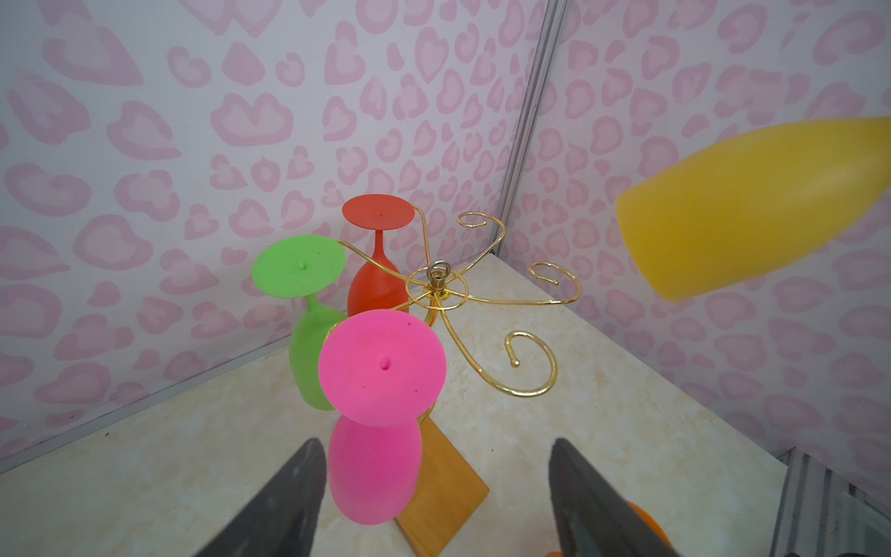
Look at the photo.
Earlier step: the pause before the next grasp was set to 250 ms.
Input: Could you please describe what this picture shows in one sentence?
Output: A gold metal rack with curled arms stands on a pale surface, holding red, green and pink stemmed glasses upside down, with a yellow object at the upper right and heart-patterned walls behind.
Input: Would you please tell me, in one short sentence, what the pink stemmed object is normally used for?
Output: It is normally used for drinking beverages such as wine.
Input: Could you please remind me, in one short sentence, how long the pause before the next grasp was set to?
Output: The pause was set to 250 ms.
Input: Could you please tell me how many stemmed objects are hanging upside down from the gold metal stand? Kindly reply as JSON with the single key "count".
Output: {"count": 3}
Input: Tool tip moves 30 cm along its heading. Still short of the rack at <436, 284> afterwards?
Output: No
